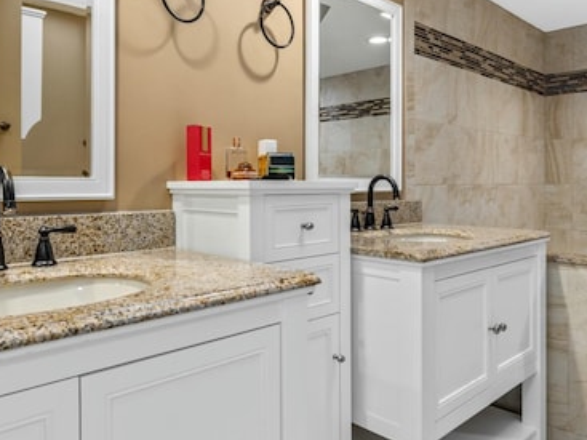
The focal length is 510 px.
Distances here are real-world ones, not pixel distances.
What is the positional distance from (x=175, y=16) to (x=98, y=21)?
0.87ft

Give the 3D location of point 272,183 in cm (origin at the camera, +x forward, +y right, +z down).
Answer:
(137, -6, -10)

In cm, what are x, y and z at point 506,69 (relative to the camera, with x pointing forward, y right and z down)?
(331, 135, -96)

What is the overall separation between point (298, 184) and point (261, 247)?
213mm

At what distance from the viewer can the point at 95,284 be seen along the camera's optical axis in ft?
3.83

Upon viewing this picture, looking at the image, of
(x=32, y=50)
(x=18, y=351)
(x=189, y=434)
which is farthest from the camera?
(x=32, y=50)

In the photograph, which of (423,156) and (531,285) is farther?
(423,156)

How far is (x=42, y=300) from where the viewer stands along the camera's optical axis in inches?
43.9

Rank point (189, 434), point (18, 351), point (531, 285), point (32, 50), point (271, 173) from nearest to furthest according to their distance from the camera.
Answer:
point (18, 351) → point (189, 434) → point (32, 50) → point (271, 173) → point (531, 285)

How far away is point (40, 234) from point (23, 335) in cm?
59

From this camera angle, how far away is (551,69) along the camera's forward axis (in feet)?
12.4

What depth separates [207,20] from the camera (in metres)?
1.66

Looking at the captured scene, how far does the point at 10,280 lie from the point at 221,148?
2.78 ft

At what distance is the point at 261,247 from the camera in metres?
1.37

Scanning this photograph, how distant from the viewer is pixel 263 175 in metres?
1.63

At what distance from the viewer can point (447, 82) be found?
2.73 metres

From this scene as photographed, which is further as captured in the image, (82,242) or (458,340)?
(458,340)

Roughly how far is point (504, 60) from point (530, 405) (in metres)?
2.11

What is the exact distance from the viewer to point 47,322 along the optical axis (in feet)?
2.40

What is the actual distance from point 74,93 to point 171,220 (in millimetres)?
464

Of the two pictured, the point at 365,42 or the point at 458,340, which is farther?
the point at 365,42

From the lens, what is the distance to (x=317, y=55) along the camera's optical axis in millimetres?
2034

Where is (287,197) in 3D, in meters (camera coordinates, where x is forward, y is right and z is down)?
(1.43, -0.02, -0.06)
